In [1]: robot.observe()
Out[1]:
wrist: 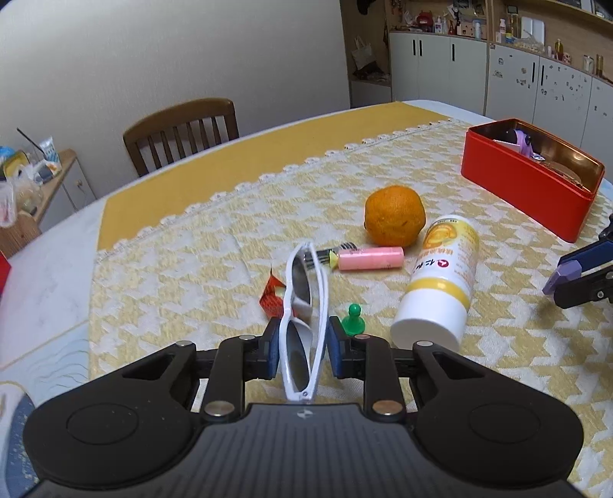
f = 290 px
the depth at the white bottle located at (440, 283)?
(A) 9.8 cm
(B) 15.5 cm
(B) 15.5 cm
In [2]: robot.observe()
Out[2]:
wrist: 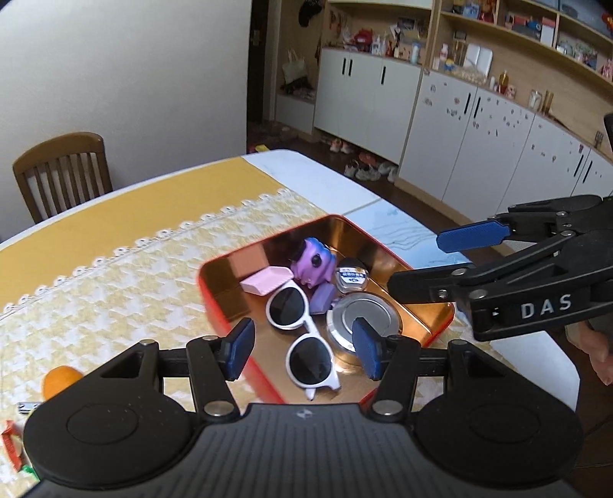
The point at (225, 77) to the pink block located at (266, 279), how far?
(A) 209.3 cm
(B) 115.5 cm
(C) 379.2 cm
(B) 115.5 cm
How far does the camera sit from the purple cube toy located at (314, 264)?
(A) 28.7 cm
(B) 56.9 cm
(A) 28.7 cm
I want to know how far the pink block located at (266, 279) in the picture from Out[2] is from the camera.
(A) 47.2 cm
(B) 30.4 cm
(B) 30.4 cm
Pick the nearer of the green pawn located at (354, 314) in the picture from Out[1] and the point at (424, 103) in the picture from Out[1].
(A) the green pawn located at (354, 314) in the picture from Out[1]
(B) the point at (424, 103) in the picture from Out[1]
(A) the green pawn located at (354, 314) in the picture from Out[1]
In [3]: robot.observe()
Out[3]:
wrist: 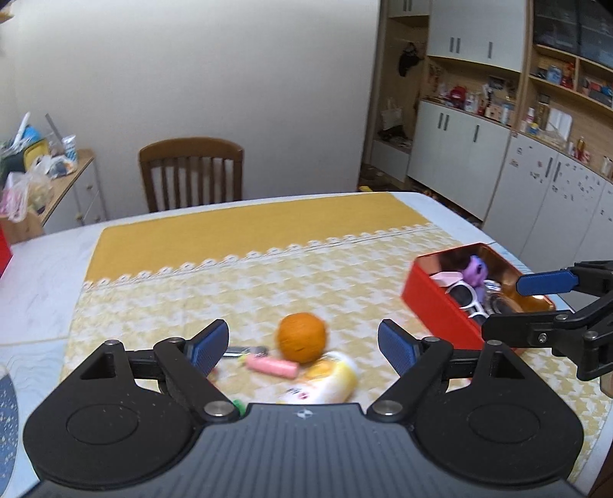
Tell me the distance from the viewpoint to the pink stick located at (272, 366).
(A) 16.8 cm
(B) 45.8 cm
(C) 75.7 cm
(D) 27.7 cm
(D) 27.7 cm
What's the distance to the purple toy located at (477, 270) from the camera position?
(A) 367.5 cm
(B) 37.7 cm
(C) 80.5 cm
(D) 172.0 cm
(B) 37.7 cm
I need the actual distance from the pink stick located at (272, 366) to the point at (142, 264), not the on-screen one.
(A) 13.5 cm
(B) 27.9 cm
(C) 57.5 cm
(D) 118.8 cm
(B) 27.9 cm
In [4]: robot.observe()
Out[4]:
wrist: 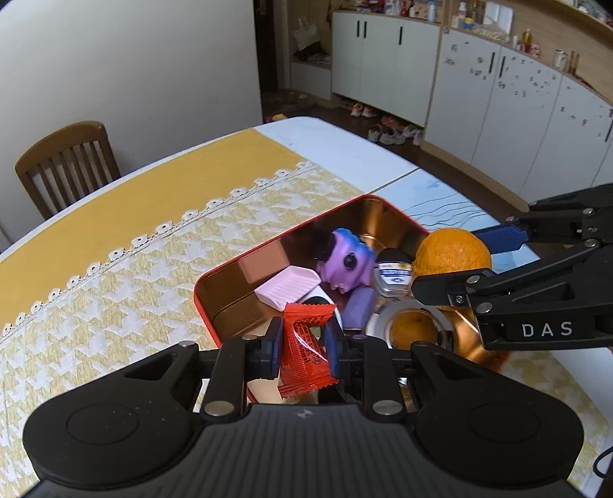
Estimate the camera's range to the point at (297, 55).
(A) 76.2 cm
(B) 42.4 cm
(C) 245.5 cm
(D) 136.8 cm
(C) 245.5 cm
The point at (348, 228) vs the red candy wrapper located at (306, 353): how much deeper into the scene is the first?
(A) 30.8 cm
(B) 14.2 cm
(B) 14.2 cm
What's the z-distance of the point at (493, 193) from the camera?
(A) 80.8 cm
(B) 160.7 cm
(B) 160.7 cm
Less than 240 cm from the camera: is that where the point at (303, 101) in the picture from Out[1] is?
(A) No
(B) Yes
(B) Yes
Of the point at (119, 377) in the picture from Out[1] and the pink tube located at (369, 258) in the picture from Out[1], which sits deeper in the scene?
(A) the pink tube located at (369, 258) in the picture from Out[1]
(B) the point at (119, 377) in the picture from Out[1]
(A) the pink tube located at (369, 258) in the picture from Out[1]
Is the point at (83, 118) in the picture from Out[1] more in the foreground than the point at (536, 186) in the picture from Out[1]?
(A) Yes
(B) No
(B) No
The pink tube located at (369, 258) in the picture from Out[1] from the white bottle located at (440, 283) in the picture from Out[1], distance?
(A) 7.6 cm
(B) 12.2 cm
(A) 7.6 cm
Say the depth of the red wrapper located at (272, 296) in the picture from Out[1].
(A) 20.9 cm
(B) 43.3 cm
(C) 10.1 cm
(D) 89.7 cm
(A) 20.9 cm
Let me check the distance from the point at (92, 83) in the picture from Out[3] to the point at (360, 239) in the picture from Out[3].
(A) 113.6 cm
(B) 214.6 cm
(A) 113.6 cm
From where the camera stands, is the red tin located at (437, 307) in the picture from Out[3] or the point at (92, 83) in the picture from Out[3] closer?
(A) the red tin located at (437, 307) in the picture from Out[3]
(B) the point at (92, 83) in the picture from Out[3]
(A) the red tin located at (437, 307) in the picture from Out[3]
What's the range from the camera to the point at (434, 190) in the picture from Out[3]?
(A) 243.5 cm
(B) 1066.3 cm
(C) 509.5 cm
(A) 243.5 cm
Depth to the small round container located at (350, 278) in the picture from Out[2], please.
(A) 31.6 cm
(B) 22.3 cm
(A) 31.6 cm
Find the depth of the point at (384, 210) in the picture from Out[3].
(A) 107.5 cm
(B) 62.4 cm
(B) 62.4 cm
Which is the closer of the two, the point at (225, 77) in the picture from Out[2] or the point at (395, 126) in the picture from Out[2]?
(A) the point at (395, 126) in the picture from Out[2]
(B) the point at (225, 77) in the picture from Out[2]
(B) the point at (225, 77) in the picture from Out[2]
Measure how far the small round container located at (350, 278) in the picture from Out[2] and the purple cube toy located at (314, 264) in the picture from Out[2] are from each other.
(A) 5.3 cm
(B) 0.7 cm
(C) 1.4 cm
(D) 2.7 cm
(A) 5.3 cm
